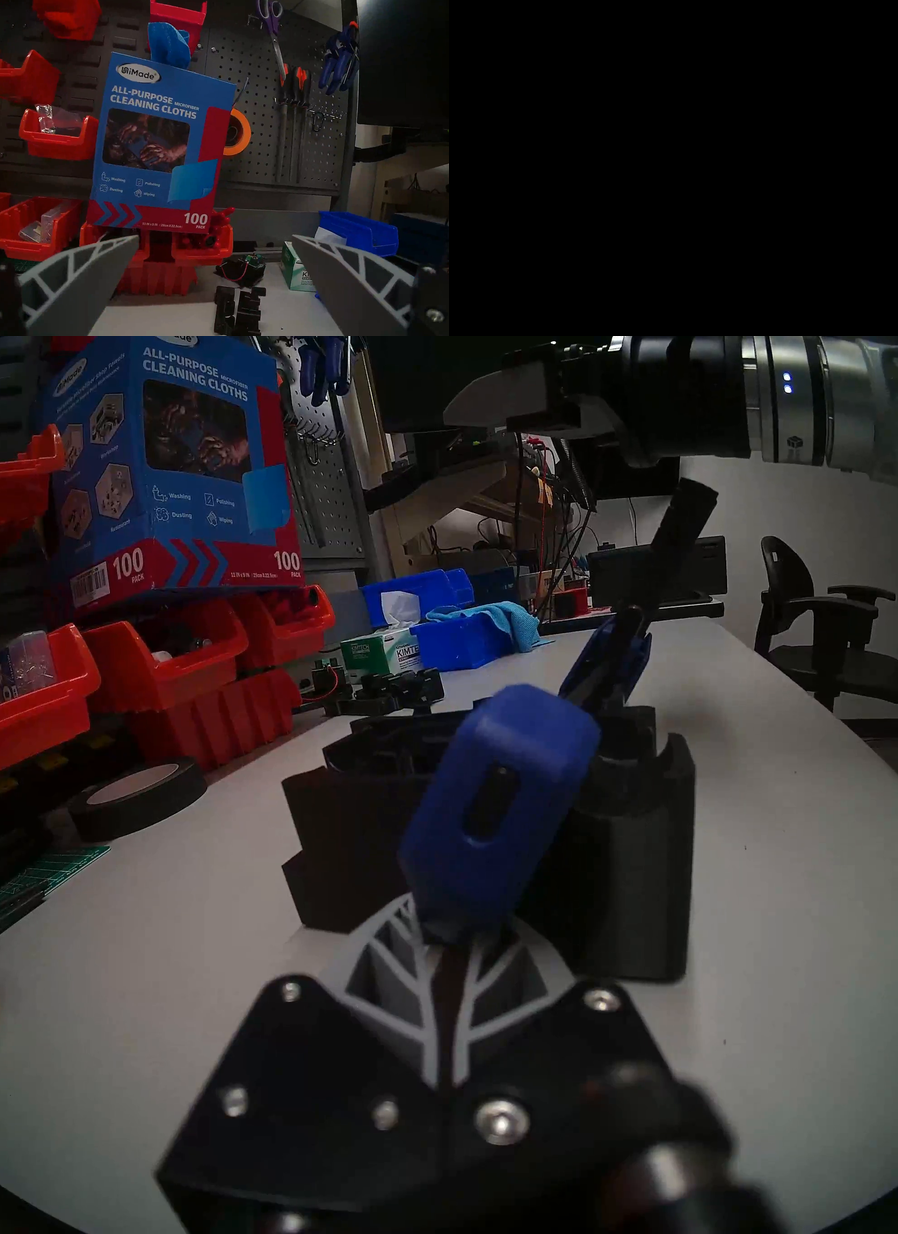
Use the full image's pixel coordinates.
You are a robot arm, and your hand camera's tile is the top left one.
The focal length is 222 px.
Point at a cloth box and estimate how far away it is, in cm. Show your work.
Location: (158, 143)
Edges: (143, 228), (174, 67)
Apparent size = √((174 − 143)² + (228 − 67)²) = 164 px
True size ≈ 23.4 cm
Depth = focal length × true size / apparent size = 222 × 23.4 / 164 = 31.7 cm
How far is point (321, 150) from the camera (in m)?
0.630
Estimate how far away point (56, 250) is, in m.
0.309
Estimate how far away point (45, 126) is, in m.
0.330
